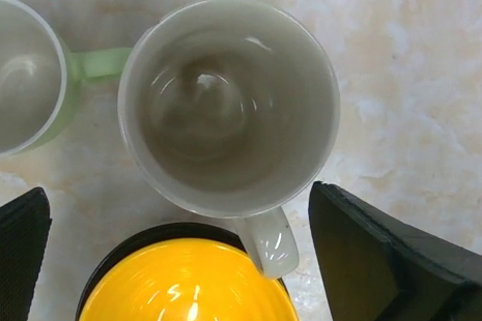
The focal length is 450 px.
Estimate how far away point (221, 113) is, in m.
0.32
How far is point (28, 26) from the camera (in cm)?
25.4
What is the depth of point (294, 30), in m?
0.19
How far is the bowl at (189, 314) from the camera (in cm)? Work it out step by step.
True size ≈ 11.6 cm
Edge pixels: (82, 304), (292, 304)
Size in pixels = 292 − 82 = 210 px
Distance = focal length × true size ÷ size in pixels = 450 × 11.6 ÷ 210 = 24.9 cm
